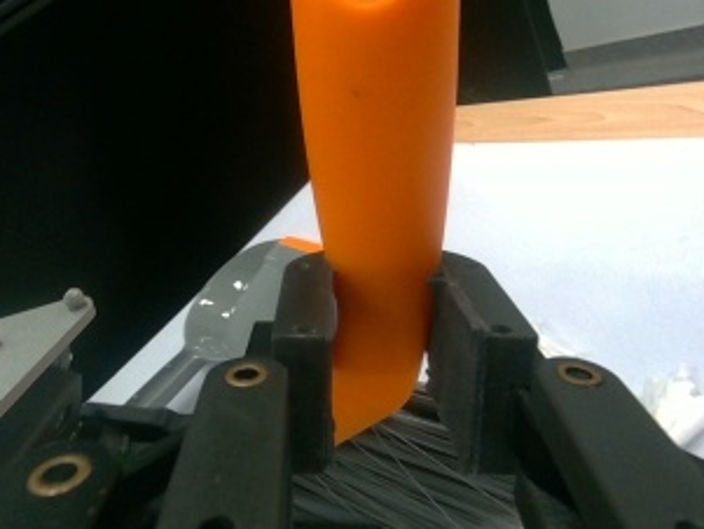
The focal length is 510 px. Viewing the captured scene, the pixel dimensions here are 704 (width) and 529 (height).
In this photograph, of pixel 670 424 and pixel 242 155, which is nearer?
pixel 670 424

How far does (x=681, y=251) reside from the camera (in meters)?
0.28

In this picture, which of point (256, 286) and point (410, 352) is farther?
point (256, 286)

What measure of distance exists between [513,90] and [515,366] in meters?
1.53

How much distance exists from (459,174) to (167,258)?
0.56m

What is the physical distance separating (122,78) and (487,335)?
829 millimetres

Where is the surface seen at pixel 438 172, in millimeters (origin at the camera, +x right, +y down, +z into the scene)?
(15, -16, 88)

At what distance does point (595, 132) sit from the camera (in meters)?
0.43

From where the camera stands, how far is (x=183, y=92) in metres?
0.81

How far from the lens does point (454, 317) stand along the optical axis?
0.284 feet

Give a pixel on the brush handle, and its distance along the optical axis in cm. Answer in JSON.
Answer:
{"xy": [380, 221], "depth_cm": 8.8}

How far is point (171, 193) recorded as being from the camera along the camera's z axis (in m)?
0.82

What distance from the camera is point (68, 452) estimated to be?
0.06 meters

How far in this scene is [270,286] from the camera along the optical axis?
47.9 centimetres

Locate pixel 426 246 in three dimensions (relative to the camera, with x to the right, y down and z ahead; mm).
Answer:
(13, -3, 93)

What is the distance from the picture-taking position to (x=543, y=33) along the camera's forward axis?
5.360 ft

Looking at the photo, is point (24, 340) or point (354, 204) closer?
point (354, 204)

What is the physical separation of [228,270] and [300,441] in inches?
18.08
